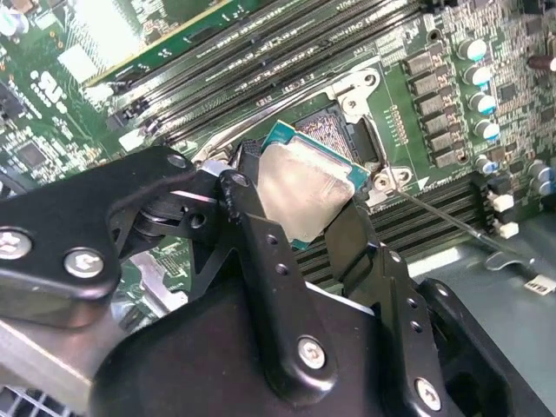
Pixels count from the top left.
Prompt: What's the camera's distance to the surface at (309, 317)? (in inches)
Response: 2.7 in.

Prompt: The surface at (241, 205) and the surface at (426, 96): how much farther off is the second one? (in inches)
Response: 2.5 in.

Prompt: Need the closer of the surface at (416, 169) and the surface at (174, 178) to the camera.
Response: The surface at (174, 178).

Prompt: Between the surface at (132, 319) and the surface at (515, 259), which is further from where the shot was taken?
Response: The surface at (132, 319).

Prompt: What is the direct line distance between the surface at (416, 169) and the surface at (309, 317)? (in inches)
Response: 5.6 in.

